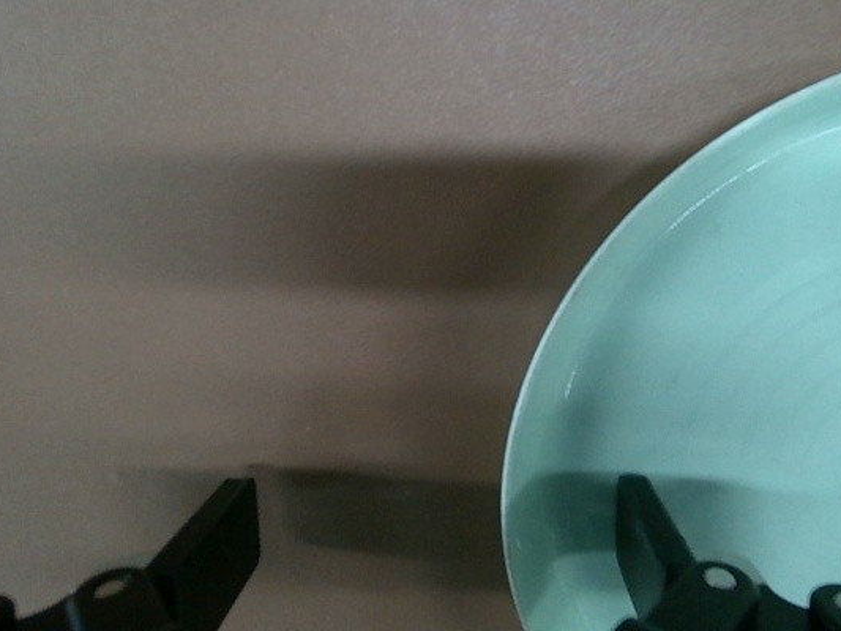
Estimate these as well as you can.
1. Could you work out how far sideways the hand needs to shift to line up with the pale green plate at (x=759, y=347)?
2.8 inches right
